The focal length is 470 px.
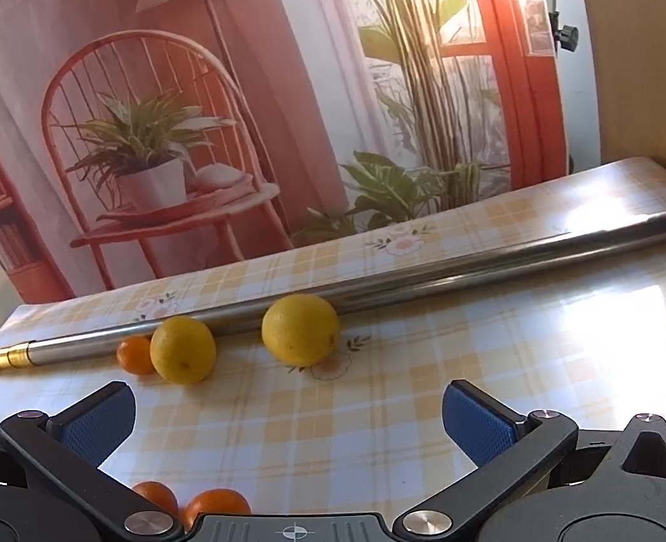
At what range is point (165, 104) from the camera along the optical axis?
0.716 m

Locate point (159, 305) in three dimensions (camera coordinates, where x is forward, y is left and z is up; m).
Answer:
(0.502, 0.192, -0.039)

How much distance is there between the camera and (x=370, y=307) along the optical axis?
15.25 inches

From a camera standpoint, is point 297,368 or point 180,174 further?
point 180,174

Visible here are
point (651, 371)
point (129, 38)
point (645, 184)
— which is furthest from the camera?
point (129, 38)

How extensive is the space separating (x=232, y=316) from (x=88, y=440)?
0.308m

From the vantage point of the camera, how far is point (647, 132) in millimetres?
475

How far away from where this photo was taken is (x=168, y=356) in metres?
0.353

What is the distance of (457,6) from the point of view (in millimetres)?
591

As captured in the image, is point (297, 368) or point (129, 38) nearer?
point (297, 368)

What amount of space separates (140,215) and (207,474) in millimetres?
662

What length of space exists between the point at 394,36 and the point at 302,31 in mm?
135

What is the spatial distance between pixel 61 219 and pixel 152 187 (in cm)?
23.7

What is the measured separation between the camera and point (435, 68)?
2.134 feet

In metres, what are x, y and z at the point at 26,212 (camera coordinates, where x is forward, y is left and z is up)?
(0.845, 0.641, 0.125)

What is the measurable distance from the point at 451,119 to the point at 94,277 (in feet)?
2.552

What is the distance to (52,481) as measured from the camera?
0.201ft

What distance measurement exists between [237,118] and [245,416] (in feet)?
1.763

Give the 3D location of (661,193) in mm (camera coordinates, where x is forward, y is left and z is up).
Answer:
(408, -349, 81)

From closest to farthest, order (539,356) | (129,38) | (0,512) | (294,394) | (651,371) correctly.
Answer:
(0,512)
(651,371)
(539,356)
(294,394)
(129,38)

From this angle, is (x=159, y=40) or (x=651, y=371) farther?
(x=159, y=40)

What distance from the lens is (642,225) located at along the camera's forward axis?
0.337 meters

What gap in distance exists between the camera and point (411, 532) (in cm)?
5.7
